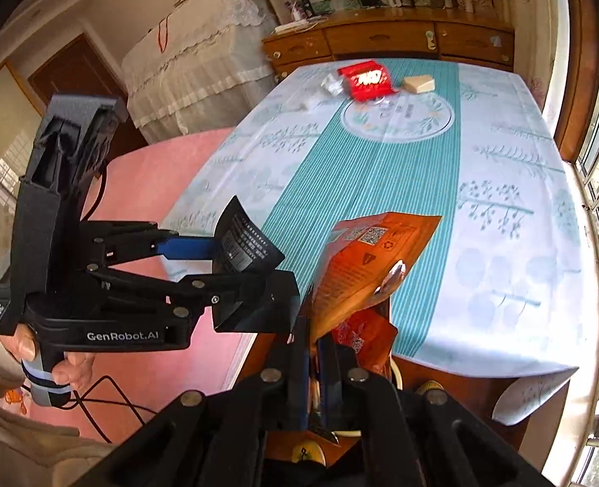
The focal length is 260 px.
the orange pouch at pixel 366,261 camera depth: 12.1 cm
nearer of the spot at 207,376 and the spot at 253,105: The spot at 207,376
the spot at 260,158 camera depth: 43.3 cm
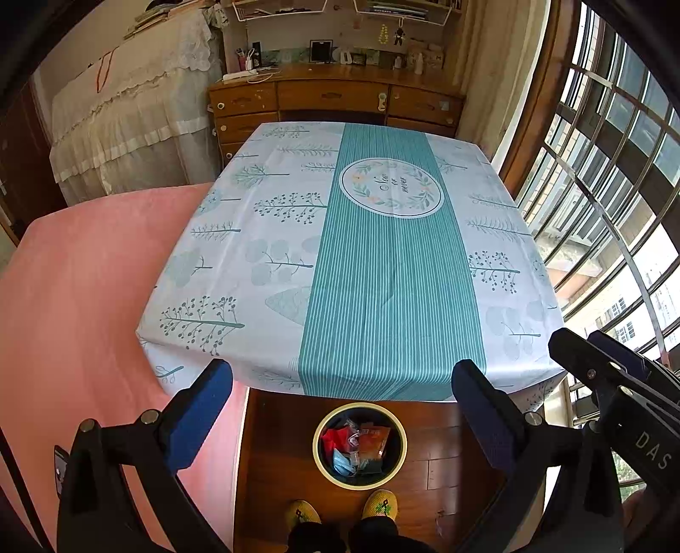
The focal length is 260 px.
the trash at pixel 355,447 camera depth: 65.7 cm
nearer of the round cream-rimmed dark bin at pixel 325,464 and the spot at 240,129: The round cream-rimmed dark bin at pixel 325,464
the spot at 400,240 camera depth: 38.6 cm
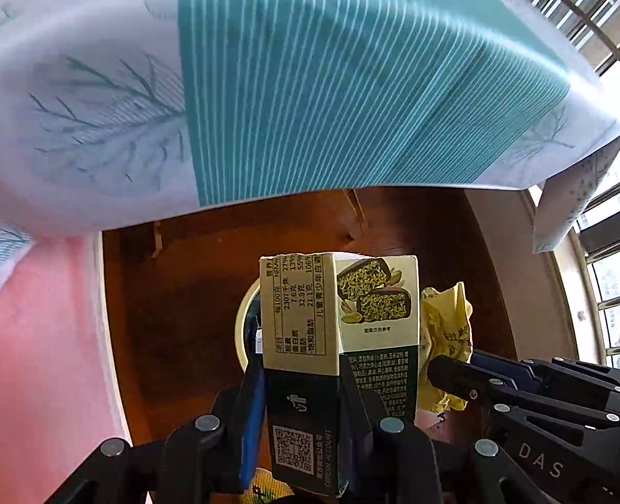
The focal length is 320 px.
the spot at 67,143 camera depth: 10.3 cm
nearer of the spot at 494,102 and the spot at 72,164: The spot at 72,164
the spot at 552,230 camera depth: 34.0 cm
